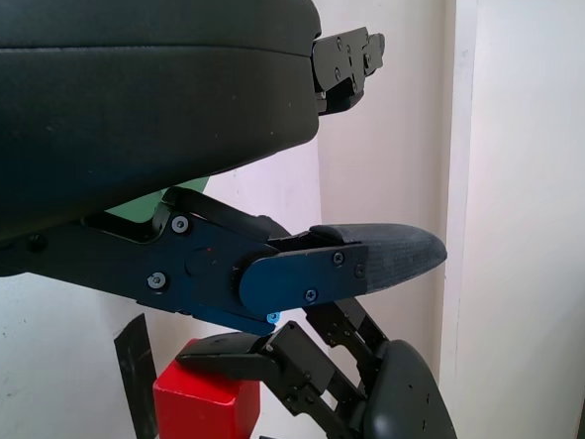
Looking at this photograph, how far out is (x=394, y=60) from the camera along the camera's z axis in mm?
582

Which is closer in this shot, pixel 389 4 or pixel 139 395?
pixel 139 395

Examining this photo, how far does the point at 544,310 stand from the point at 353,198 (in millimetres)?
388

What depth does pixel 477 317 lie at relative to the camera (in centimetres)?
69.6

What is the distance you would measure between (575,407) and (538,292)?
24.9 cm

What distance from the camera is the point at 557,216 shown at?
0.628 meters

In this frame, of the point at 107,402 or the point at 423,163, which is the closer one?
the point at 107,402

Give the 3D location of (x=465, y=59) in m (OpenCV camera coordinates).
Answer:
(0.243, -0.223, 0.547)

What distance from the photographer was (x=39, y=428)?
0.159 metres

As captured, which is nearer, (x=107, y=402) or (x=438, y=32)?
(x=107, y=402)

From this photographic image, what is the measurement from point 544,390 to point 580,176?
400 millimetres

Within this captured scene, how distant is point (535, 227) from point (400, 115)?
0.290m

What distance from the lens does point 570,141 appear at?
59.5cm

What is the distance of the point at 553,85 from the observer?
578mm

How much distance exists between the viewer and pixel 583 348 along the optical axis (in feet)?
2.246

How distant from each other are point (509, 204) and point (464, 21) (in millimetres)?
290

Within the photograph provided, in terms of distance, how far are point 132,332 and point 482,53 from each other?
1.973ft

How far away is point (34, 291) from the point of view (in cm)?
16.1

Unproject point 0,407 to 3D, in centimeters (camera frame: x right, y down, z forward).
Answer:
(-11.1, 7.2, 14.4)

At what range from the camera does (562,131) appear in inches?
23.34

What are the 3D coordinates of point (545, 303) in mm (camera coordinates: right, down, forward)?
(438, 146, 671)
